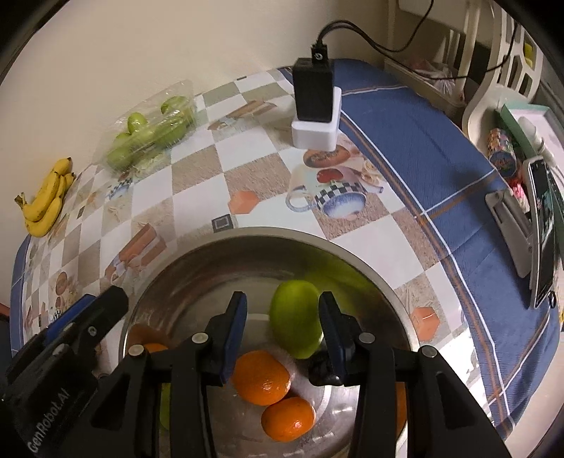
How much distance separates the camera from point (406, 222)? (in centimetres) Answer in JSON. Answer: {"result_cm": 17.3}
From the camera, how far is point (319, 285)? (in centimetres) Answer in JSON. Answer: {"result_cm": 15.8}
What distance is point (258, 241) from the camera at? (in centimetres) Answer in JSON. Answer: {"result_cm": 15.7}
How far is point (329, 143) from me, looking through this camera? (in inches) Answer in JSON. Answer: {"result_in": 8.3}
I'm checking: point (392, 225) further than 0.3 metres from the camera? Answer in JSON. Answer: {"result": false}
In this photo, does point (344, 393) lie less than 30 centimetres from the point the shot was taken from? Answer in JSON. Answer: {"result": true}
